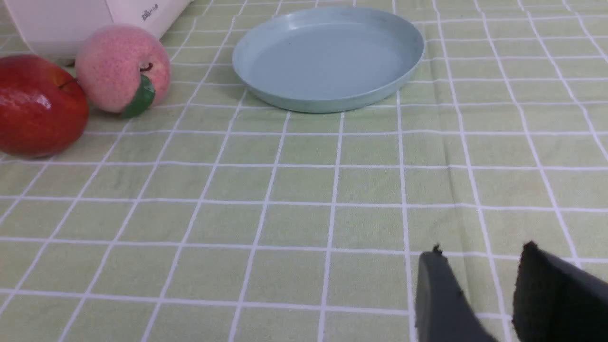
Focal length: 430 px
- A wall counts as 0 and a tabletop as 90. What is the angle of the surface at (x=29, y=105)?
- 32 degrees
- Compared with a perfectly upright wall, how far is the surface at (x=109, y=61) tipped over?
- 41 degrees
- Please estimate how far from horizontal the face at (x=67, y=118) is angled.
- 85 degrees
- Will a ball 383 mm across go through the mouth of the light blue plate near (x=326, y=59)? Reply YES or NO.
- NO
